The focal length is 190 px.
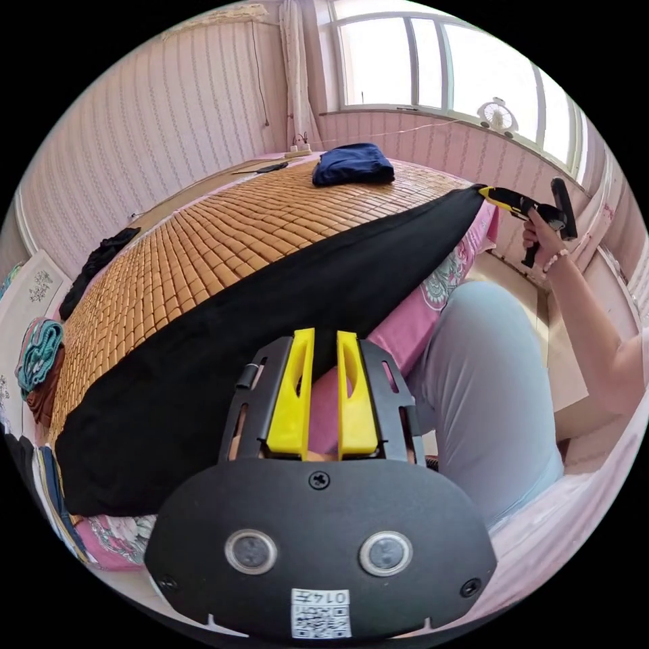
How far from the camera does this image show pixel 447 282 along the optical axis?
0.290 meters

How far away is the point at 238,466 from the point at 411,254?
31.7 cm

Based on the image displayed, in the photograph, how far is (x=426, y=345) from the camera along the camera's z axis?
307 millimetres

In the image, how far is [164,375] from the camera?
174 mm

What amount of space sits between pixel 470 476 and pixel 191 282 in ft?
1.884

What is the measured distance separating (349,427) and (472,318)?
27.1 cm

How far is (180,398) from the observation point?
0.532ft

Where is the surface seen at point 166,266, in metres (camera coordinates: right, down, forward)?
(-0.408, -0.165, 0.368)

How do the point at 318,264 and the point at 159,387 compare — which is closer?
the point at 159,387

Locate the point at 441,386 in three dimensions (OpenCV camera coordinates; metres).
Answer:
(0.191, 0.091, 0.276)

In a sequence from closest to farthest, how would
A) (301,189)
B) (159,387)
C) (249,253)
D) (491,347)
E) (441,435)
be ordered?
(159,387), (491,347), (441,435), (249,253), (301,189)

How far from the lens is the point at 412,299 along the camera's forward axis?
25.2 centimetres

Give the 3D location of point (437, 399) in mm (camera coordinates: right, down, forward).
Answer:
(197, 122, 294)

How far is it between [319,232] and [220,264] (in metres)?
0.202

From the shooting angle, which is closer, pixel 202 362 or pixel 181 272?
pixel 202 362

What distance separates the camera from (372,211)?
38.9 cm

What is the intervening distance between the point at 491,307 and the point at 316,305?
0.252 m

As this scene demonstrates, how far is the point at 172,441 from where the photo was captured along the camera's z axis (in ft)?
0.456

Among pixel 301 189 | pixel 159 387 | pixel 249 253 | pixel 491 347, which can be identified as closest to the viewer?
pixel 159 387

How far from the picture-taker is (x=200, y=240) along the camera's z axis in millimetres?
416

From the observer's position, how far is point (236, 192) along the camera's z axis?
0.653m

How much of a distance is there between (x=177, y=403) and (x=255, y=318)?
13.2 cm

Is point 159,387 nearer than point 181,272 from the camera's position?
Yes
